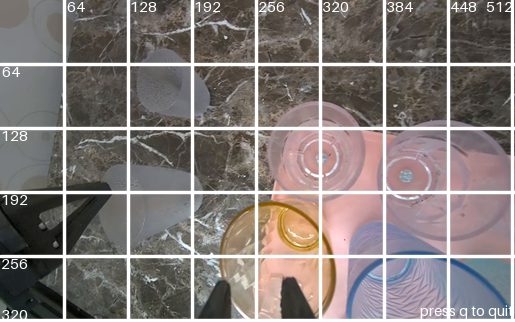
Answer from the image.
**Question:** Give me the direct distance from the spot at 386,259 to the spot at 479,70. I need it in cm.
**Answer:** approximately 23.8 cm

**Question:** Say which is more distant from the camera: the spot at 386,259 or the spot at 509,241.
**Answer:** the spot at 509,241

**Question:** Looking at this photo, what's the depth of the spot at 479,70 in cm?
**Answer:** approximately 23.9 cm

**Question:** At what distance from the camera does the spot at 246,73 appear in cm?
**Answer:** approximately 32.8 cm

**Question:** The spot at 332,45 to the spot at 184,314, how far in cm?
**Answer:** approximately 41.6 cm

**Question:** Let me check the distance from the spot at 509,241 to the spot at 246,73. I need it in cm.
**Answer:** approximately 34.2 cm

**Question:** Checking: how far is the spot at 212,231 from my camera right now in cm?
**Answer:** approximately 33.4 cm

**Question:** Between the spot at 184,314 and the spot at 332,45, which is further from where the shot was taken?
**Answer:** the spot at 184,314

